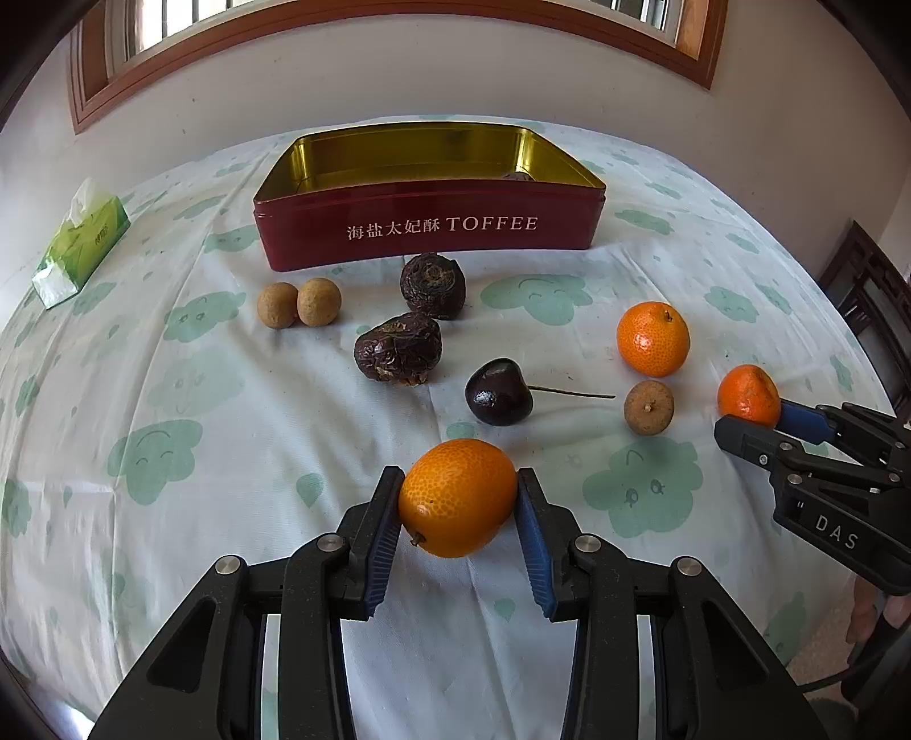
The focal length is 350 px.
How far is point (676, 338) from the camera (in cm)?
14.7
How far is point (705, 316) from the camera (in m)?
0.206
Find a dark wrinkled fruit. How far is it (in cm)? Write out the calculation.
Location: (403, 348)
Edges: (354, 348), (441, 348)
Apparent span = 441 - 354 = 87 px
Physical span: about 3.6 cm
Distance from the camera = focal length * physical span / apparent span = 350 * 3.6 / 87 = 14.5 cm
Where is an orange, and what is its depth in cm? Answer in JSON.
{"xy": [456, 494], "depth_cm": 9.7}
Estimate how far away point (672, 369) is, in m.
0.153
